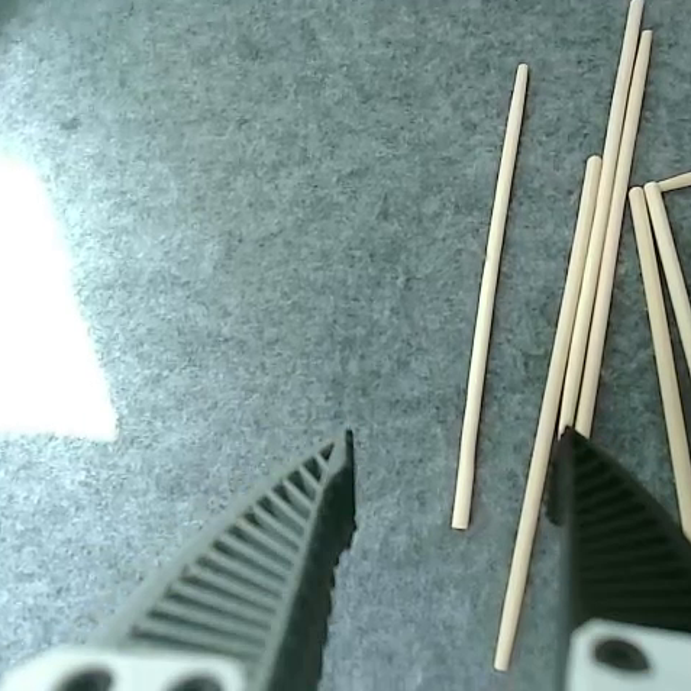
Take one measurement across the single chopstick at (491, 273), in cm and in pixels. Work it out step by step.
Physical span ~ 19.3 cm
Edge pixels: (458, 529), (519, 65)
Apparent span = sqrt((519 - 458)**2 + (529 - 65)**2) = 468 px
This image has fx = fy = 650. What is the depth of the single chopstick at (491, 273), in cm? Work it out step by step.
Depth = focal length * physical span / apparent span = 650 * 19.3 / 468 = 26.8 cm
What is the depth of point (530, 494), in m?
0.231
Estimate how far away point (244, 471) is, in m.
0.255
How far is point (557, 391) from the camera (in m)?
0.239
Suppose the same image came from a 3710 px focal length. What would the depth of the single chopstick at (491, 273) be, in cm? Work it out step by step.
Depth = focal length * physical span / apparent span = 3710 * 19.3 / 468 = 153.0 cm
